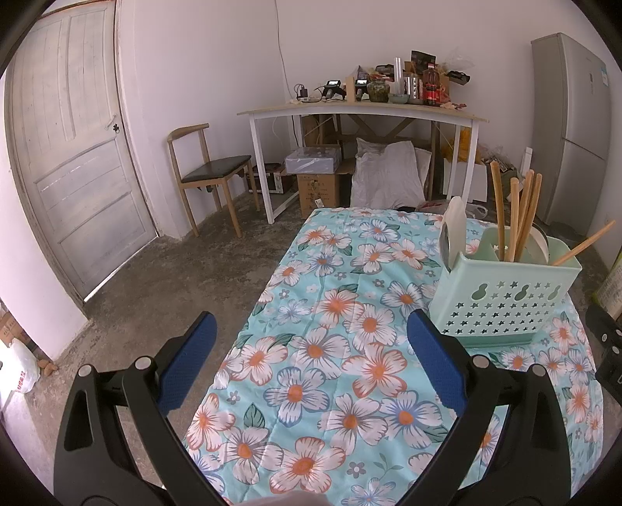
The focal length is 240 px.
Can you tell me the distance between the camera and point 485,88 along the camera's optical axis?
131.1 centimetres

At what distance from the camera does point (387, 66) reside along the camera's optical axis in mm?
1545

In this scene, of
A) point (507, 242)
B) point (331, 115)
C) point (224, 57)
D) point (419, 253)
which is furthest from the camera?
point (331, 115)

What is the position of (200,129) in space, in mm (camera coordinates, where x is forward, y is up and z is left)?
(1366, 814, 769)

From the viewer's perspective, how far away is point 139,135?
1080mm

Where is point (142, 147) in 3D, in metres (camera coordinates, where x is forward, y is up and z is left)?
(1.126, 0.633, 1.075)

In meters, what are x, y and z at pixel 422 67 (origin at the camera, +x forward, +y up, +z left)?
(1.256, 1.333, -0.818)

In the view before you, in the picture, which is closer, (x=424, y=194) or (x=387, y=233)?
(x=387, y=233)

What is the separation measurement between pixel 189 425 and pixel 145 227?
54.57 inches

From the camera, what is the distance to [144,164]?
3.918ft

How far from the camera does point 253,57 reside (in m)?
1.632

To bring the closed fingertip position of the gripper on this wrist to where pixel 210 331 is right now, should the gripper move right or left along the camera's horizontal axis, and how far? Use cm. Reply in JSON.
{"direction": "left", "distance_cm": 4.6}

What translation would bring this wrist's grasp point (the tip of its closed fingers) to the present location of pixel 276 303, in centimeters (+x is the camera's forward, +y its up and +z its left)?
(21.3, -4.8, 5.3)

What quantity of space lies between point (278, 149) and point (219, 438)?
2.451 m

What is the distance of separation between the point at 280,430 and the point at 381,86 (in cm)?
143.8

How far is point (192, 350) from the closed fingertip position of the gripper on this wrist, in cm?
7.0

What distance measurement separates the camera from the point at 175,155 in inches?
50.82

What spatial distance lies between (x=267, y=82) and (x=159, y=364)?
2491mm

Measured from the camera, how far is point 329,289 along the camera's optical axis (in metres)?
0.342

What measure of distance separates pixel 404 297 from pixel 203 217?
164.7cm

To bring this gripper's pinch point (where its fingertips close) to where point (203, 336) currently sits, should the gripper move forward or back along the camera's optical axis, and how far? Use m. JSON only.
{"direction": "back", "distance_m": 0.040}

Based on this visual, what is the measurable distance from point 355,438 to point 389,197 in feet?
4.965

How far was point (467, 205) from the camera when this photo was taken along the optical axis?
1.242m

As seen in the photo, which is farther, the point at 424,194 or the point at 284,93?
the point at 284,93

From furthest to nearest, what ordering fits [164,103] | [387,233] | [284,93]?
[284,93], [164,103], [387,233]

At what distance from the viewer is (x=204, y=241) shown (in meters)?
1.425

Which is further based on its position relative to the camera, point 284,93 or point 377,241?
point 284,93
